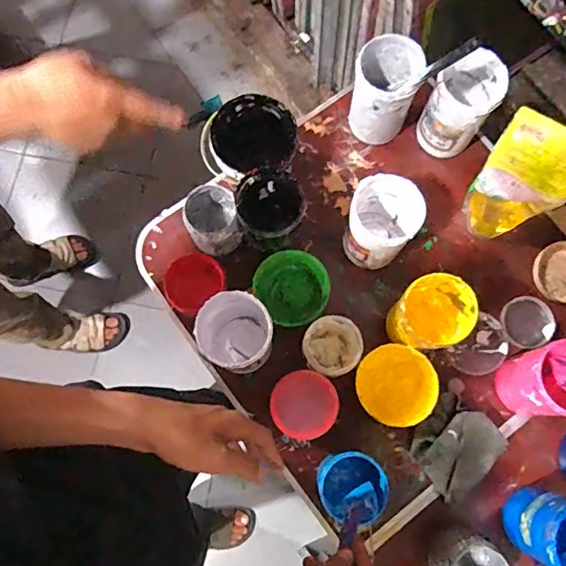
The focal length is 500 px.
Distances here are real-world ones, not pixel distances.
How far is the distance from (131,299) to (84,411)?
1089mm

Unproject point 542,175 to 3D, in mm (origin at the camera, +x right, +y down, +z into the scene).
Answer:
(358, -147, 684)

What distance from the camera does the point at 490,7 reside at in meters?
1.096

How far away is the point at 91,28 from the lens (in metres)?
1.704

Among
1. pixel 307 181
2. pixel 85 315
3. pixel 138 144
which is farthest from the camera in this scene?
pixel 138 144

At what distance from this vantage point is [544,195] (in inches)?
27.40

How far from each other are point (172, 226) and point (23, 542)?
0.521m

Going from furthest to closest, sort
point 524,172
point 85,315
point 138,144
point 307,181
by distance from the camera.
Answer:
point 138,144
point 85,315
point 307,181
point 524,172

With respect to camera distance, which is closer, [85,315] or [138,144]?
[85,315]

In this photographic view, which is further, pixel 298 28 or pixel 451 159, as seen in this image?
pixel 298 28

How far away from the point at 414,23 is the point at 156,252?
28.59 inches

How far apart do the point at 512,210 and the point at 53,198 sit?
1.356 m

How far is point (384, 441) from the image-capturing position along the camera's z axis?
72.3cm

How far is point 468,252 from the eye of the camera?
793mm

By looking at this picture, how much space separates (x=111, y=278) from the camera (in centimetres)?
151.0

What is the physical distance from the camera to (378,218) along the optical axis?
79.3cm

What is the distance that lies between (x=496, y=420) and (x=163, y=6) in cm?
167.8

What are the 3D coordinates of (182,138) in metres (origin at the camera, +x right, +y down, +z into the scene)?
(-0.310, -0.445, 1.575)

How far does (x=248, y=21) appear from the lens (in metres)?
1.588

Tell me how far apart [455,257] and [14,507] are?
66.5 cm

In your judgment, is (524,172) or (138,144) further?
(138,144)

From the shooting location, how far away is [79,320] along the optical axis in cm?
141.4

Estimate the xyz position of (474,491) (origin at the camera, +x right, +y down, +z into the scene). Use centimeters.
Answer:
(28.0, 30.4, 71.1)
